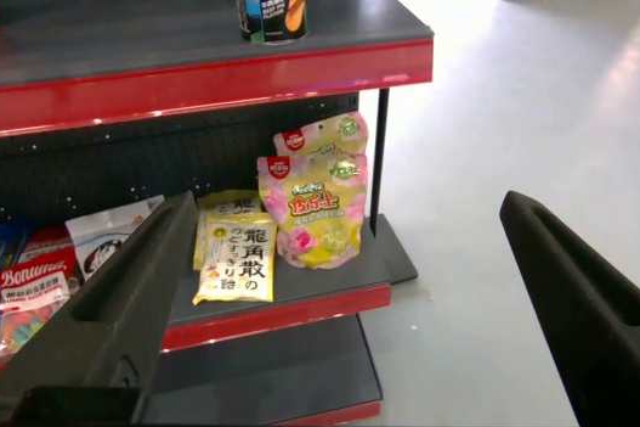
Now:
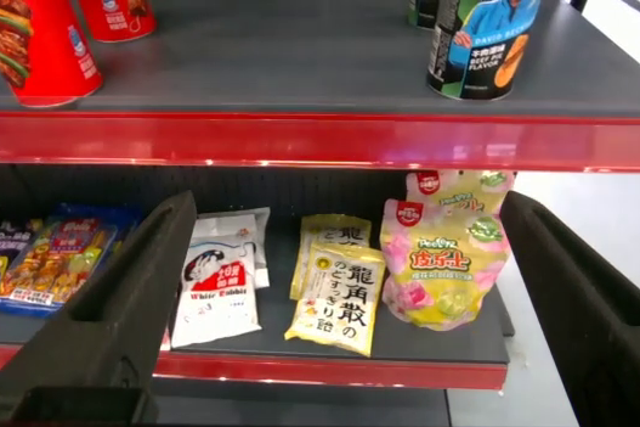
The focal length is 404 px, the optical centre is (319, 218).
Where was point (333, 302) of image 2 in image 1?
[233, 263]
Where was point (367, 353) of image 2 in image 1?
[270, 299]
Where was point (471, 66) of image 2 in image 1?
[264, 16]
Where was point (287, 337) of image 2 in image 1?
[195, 302]
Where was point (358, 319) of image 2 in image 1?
[258, 272]
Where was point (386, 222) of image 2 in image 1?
[262, 178]
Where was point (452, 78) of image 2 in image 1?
[254, 28]
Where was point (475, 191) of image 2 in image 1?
[337, 142]
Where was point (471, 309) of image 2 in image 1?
[353, 243]
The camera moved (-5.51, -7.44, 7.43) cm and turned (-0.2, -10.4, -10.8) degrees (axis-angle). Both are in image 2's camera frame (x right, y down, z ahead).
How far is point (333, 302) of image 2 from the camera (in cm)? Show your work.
Match in image 1: (233, 263)
Lens distortion: small
Corrected for the turn = (233, 263) rotated by (0.2, 10.4, 10.8) degrees = (301, 251)
Disparity in y = 251 - 302 = -51 px
Pixels from centre = 251 - 218 = 33 px
Depth = (focal length * move down - pixels from centre * move ahead) / disparity = (404 * (-7.44) - 33 * 7.43) / (-51) = (-3005.76 - 245.19) / (-51) = -3250.95 / (-51) = 63.7 cm
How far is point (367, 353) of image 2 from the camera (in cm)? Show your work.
Match in image 1: (270, 299)
Lens distortion: small
Corrected for the turn = (270, 299) rotated by (0.2, 10.4, 10.8) degrees = (329, 293)
Disparity in y = 293 - 353 = -60 px
Pixels from centre = 293 - 218 = 75 px
Depth = (focal length * move down - pixels from centre * move ahead) / disparity = (404 * (-7.44) - 75 * 7.43) / (-60) = (-3005.76 - 557.25) / (-60) = -3563.01 / (-60) = 59.4 cm
